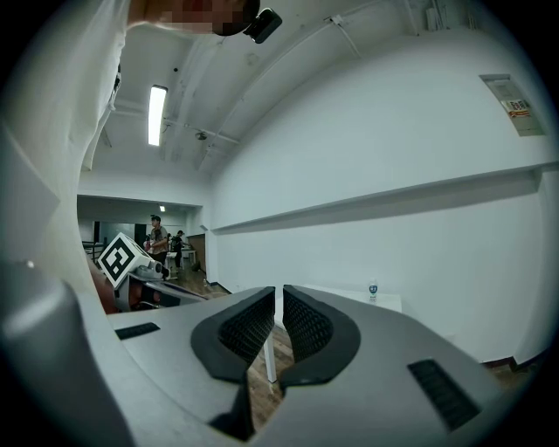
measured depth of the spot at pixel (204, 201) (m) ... 3.48
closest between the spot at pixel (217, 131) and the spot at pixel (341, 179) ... spot at pixel (341, 179)
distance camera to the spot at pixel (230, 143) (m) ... 2.45
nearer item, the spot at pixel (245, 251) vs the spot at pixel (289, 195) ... spot at pixel (289, 195)
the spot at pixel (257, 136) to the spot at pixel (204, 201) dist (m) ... 2.46
